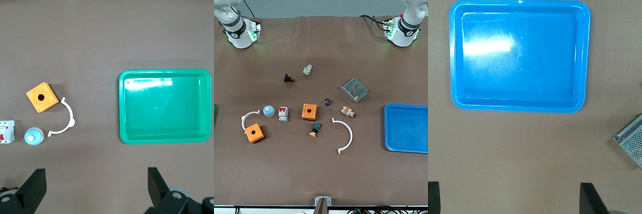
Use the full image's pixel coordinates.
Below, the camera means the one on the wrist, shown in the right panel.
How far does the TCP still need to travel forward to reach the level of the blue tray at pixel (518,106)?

Looks like 44.5 centimetres.

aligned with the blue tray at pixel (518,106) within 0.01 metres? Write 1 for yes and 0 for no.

0

